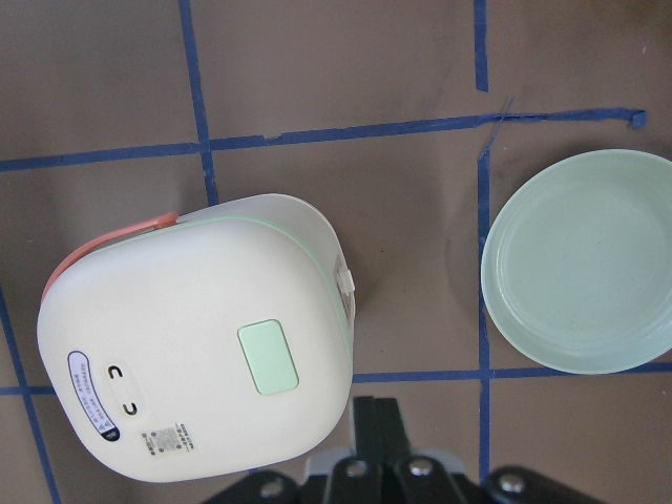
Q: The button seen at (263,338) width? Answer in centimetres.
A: To grasp the button seen at (263,338), the gripper must open about 2.5 cm.
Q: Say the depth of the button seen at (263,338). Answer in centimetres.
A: Along the camera's viewing axis, the button seen at (263,338) is 27.7 cm out.
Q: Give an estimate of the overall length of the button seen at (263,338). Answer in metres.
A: The estimated length of the button seen at (263,338) is 0.044 m.
